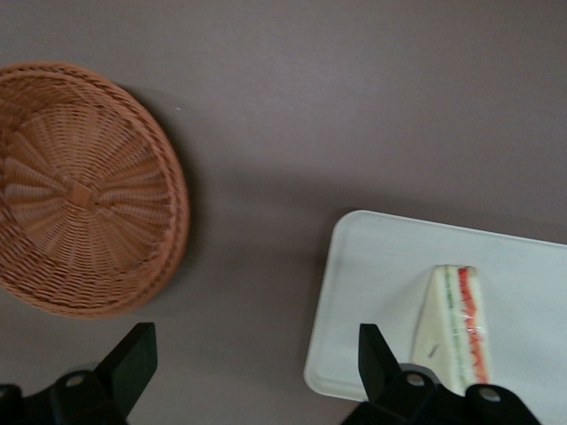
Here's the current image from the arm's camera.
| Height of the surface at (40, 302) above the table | 5 centimetres |
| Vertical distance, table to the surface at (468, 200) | 0 centimetres |
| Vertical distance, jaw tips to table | 26 centimetres |
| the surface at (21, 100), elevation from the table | 3 centimetres |
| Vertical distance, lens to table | 41 centimetres |
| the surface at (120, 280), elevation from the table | 2 centimetres |
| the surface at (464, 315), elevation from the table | 6 centimetres |
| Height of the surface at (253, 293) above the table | 0 centimetres |
